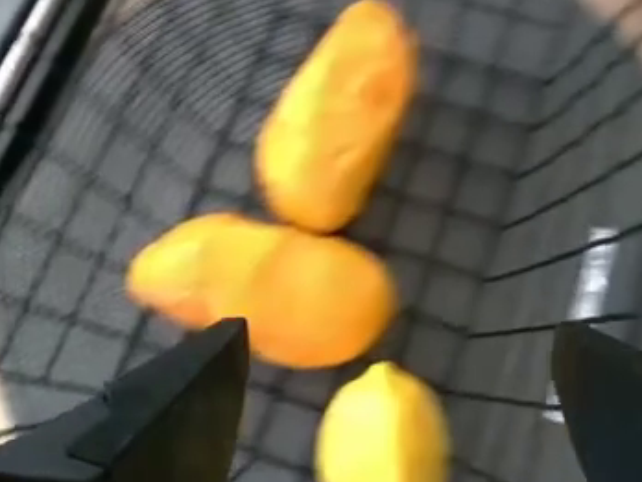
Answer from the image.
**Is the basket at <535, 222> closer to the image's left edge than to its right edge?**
no

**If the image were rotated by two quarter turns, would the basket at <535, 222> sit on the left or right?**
left

